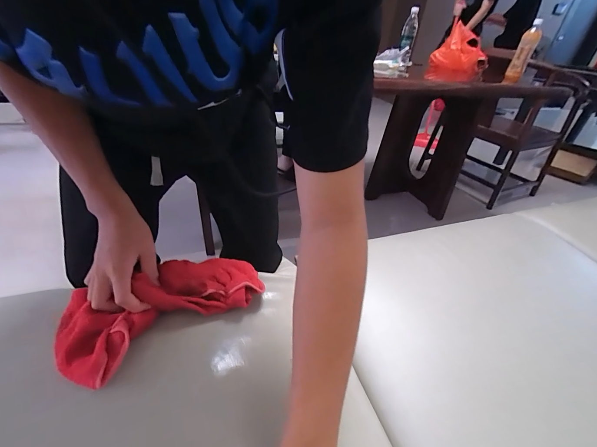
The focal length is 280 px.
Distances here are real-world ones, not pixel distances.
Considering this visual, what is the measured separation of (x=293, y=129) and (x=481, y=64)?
1.591 m

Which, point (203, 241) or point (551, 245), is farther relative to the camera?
point (203, 241)

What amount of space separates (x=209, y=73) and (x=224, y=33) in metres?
0.034

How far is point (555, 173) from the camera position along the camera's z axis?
1.708 m

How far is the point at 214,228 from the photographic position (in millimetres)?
1120

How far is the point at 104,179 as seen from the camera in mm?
378

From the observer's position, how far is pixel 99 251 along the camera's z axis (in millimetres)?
374

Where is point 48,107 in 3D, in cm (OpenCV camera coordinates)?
(-30.3, -14.0, 33.7)

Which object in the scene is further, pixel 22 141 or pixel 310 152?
pixel 22 141

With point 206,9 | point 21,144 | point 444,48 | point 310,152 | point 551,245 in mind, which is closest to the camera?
point 206,9

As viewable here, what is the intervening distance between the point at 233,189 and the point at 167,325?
9.26 inches

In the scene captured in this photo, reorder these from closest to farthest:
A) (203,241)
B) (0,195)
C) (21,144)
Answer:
(203,241) < (0,195) < (21,144)

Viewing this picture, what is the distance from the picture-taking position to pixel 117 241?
368 mm

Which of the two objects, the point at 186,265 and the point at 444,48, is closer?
the point at 186,265

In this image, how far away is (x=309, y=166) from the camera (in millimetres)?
248

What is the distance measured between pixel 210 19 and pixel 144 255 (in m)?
0.312

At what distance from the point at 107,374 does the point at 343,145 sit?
35.7 centimetres

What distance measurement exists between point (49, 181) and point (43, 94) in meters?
2.019

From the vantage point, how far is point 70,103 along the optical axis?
1.145 feet

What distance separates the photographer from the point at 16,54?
0.668ft

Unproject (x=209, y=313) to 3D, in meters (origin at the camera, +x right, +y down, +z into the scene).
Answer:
(-0.133, 0.135, 0.416)

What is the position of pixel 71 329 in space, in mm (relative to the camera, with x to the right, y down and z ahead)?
(-285, 133, 349)

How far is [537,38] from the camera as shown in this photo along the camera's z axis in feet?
3.959
